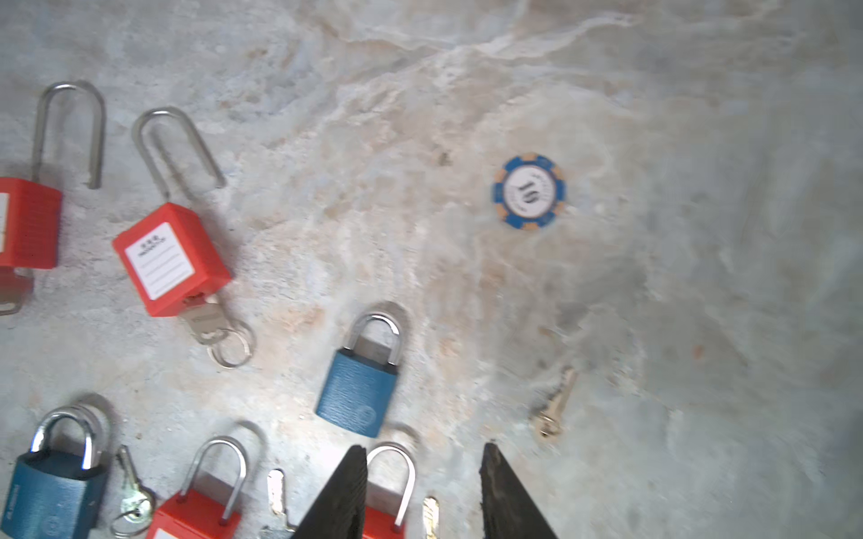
- Could you tell me how far to the left or right the poker chip at (528, 189) is from the fingers?
1: right 6.6 cm
2: left 6.6 cm
- 1
- Looking at the image, how far left or right of the fingertips is the blue padlock at (361, 380)?
1: left 2.8 cm
2: right 2.8 cm
- 1
- L/R offset to the shackle at (223, 440) from the tips?
1: right 10.5 cm
2: left 10.5 cm
- 2
- The gripper needs to line up with the red padlock at (190, 517); what side-to-side move does that take?
1: right 12.0 cm
2: left 12.0 cm
- 2
- Does pointing the jaws straight at the poker chip at (528, 189) require an upward or a downward shift in the gripper camera image?
1: up
2: down
- 1
- Would the shackle at (223, 440) remain out ahead of the end effector after it moves 8 cm forward?
1: Yes
2: No
- 2
